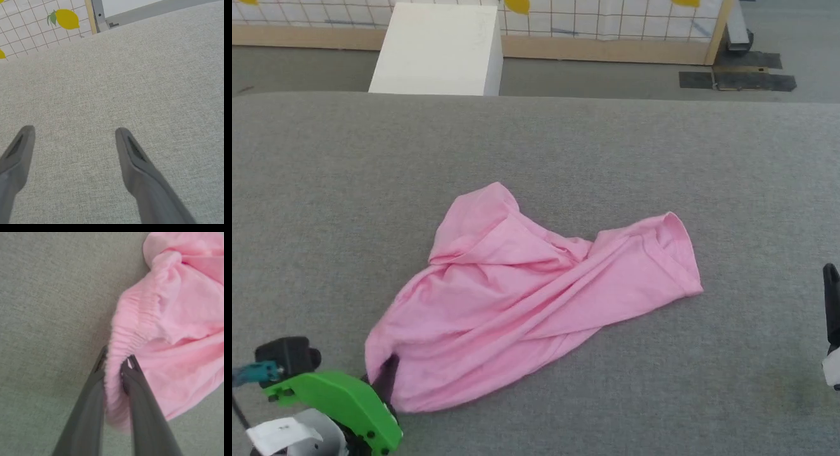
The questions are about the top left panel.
point-to-point distance the surface at (105, 132)–the surface at (223, 138) = 0.099 m
the surface at (35, 210) range from camera = 0.162 m
camera range to the surface at (105, 132) = 0.205 m
